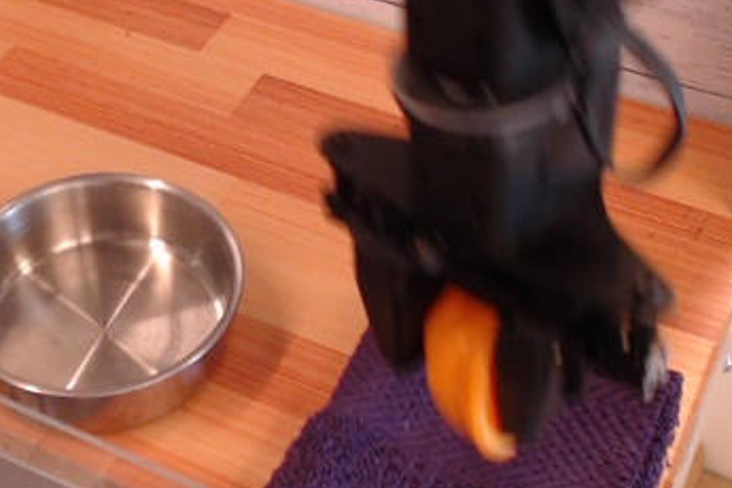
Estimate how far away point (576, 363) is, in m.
0.32
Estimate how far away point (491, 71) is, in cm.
26.9
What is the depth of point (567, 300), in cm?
30.6
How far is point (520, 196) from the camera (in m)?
0.30
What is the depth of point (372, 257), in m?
0.34
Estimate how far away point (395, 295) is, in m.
0.34
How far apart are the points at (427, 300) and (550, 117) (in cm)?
9.3
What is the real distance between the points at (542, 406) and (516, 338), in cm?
2.3
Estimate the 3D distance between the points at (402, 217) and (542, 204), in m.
0.04
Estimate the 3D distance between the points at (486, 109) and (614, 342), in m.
0.07
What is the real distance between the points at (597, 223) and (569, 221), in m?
0.006
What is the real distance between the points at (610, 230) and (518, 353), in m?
0.04
